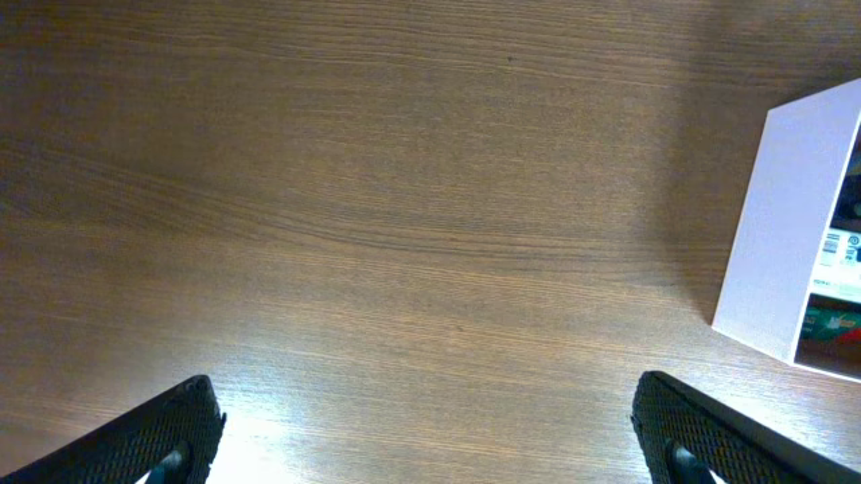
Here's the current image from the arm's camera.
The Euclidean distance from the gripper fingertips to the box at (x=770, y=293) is 32.7 centimetres.
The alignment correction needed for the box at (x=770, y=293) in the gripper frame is 24.4 centimetres to the right and 9.8 centimetres down.
